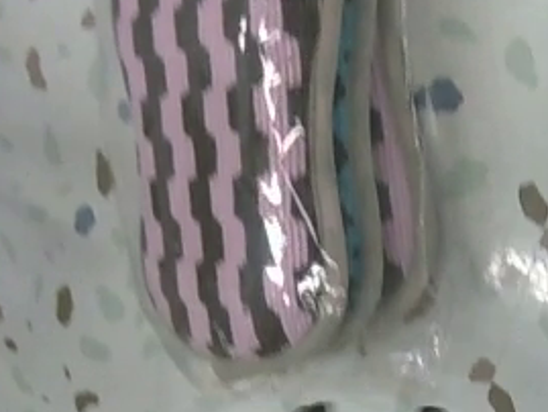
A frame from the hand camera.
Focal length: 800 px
i need the depth for the spot at pixel (227, 333)
Measure in centimetres. Leave out the unit.
Answer:
24.8
Between the spot at pixel (241, 300) and the spot at pixel (538, 209), how far is it? Measure in centimetres. Leave out the unit.
Answer:
9.5
What is the distance between the spot at pixel (316, 260) and the spot at pixel (227, 333), measured point to point? Measure in centimetres. Leave out the unit.
Answer:
4.1
